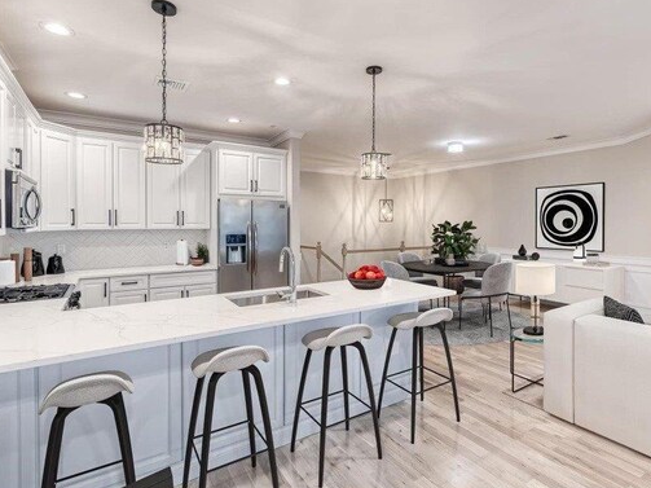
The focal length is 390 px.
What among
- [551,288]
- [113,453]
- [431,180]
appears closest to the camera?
[113,453]

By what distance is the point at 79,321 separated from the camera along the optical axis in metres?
2.14

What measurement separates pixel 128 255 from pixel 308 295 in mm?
3004

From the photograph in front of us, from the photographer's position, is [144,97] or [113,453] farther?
[144,97]

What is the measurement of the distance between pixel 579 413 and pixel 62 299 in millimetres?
3644

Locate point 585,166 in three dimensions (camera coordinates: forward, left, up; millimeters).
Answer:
(5854, -3992, 1191)

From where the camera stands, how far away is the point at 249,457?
7.80 ft

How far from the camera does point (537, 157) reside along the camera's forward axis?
6.48 meters

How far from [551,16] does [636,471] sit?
2.71 meters

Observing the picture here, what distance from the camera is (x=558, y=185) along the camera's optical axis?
6186 mm

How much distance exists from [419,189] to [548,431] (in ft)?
22.3

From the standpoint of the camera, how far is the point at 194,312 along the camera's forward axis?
7.52 feet

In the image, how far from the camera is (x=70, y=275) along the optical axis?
4.20 meters

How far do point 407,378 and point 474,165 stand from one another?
18.2 feet

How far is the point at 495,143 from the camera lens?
593 centimetres

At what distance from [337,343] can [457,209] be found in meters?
6.41

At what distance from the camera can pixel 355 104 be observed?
13.4 ft

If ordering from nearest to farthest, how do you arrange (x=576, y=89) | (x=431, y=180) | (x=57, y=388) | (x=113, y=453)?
(x=57, y=388)
(x=113, y=453)
(x=576, y=89)
(x=431, y=180)

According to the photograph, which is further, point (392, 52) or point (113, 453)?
point (392, 52)

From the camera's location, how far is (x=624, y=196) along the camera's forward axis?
17.7 feet

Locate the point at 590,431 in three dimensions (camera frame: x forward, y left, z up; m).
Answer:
(2.58, -1.77, -1.25)

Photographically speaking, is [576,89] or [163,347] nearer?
[163,347]

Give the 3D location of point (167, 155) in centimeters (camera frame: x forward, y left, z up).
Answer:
(260, 102, 57)
